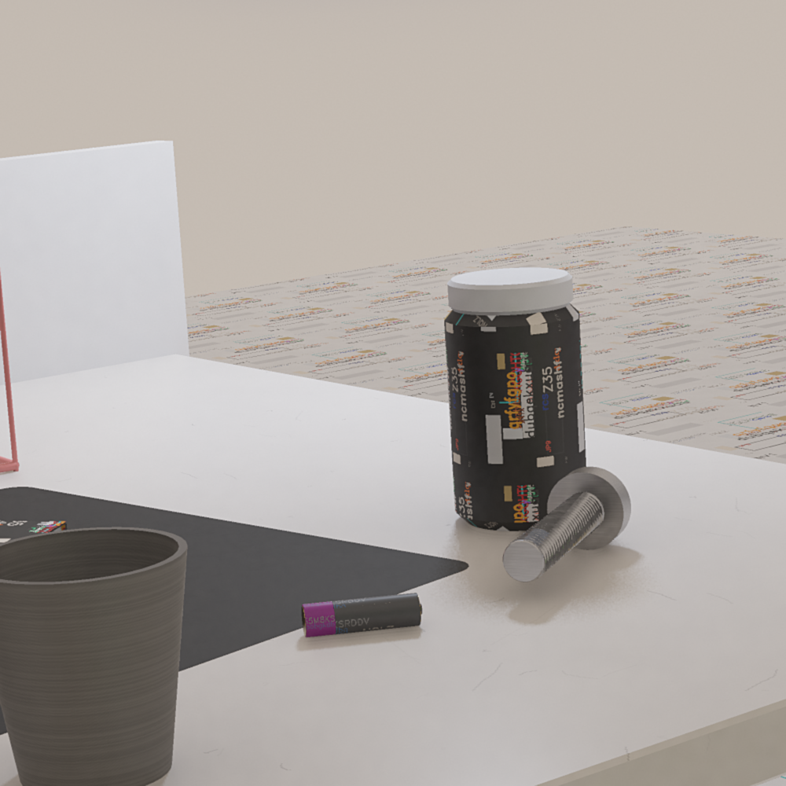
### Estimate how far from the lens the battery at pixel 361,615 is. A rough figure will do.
Roughly 99 cm

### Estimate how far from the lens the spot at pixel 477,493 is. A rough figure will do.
Roughly 115 cm

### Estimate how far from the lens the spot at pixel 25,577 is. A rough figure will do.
Roughly 86 cm

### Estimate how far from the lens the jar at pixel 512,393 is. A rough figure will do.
Roughly 113 cm

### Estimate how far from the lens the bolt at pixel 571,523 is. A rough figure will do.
Roughly 106 cm

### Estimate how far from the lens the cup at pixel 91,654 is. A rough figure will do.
Roughly 80 cm

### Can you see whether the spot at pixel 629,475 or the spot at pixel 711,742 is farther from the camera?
The spot at pixel 629,475

